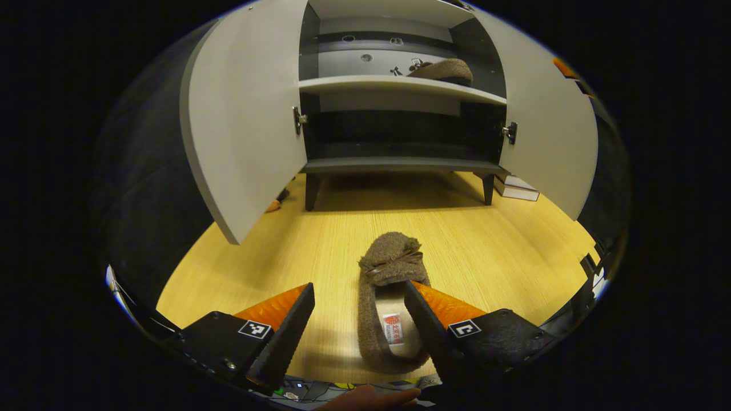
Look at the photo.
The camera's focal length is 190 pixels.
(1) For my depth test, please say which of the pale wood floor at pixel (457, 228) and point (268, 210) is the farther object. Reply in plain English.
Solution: When the pale wood floor at pixel (457, 228) and point (268, 210) are compared by camera distance, the farther is point (268, 210).
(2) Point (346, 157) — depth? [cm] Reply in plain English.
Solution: Measured from the camera, point (346, 157) is 39.1cm away.
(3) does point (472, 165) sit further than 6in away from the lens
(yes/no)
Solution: Yes
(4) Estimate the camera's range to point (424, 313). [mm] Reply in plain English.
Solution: From where the picture was taken, point (424, 313) is about 95mm away.
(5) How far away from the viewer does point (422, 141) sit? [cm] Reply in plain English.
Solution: Point (422, 141) is at a depth of 54.6cm.
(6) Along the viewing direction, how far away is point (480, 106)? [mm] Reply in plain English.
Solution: From where the picture was taken, point (480, 106) is about 369mm away.
